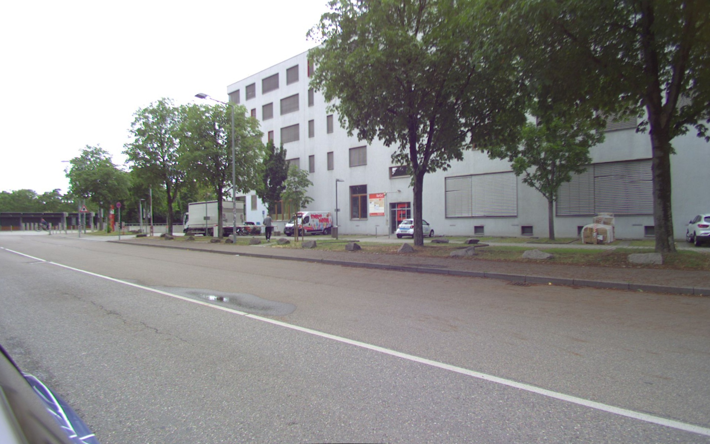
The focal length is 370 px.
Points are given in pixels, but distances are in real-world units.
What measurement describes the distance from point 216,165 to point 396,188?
54.0ft

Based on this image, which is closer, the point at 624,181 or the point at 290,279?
the point at 290,279

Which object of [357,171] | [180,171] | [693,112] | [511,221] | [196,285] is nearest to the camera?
[196,285]

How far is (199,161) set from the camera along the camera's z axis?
24.3 meters

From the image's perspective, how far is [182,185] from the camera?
3035 centimetres

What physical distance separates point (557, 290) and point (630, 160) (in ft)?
70.7

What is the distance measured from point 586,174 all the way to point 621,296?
2169 cm

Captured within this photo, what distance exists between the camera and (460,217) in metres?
30.7

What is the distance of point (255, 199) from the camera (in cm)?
4875

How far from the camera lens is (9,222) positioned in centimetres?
6716

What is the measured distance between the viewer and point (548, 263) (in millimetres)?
10770

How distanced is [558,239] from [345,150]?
21.8 m

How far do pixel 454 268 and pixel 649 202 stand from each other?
66.0 feet

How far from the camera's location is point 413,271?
10.9 metres

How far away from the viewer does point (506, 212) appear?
92.8ft

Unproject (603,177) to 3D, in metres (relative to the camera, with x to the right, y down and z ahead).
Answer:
(16.76, -2.81, 24.35)

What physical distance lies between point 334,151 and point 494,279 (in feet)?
105

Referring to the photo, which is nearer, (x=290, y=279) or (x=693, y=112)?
(x=290, y=279)

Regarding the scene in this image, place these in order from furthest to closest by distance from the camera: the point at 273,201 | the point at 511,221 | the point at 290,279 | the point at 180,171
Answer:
the point at 273,201 → the point at 180,171 → the point at 511,221 → the point at 290,279

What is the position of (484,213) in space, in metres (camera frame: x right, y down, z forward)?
(10.76, -0.55, 29.35)

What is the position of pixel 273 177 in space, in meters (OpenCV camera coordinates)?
(-8.25, -4.49, 39.85)

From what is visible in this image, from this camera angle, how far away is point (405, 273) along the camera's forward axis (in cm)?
1048

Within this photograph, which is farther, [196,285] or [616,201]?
[616,201]
